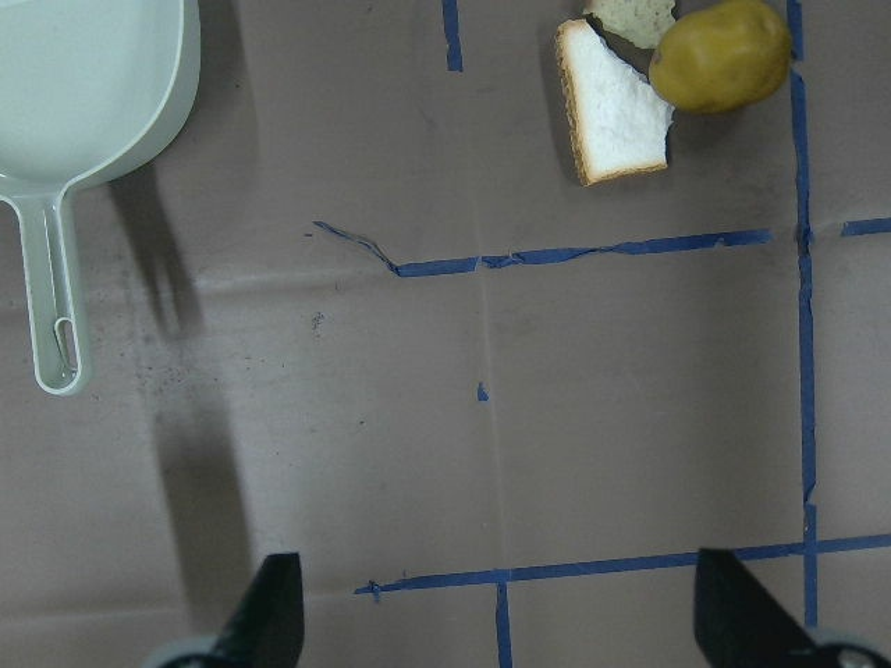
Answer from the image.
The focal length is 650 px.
**Is the bread @ (620, 121) within a radius of 50 centimetres around the gripper fingertips? Format: JSON**
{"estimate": true}

